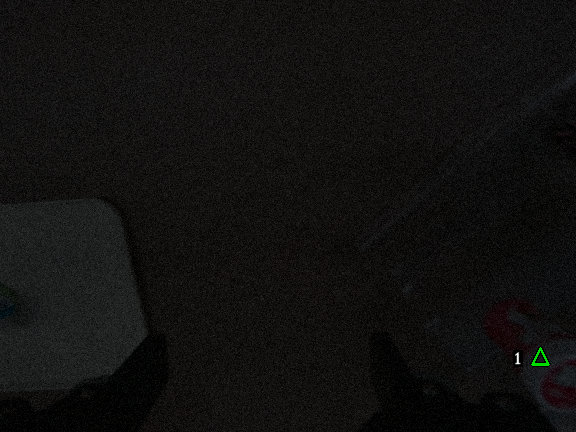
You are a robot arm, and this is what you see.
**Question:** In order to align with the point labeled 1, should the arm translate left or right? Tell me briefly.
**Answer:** It's right for the point labeled 1.

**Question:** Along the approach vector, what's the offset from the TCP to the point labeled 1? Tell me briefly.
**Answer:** That'd be 3.9 inches.

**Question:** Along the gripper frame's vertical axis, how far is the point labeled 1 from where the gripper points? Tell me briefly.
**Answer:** Looks like 2.6 inches down.

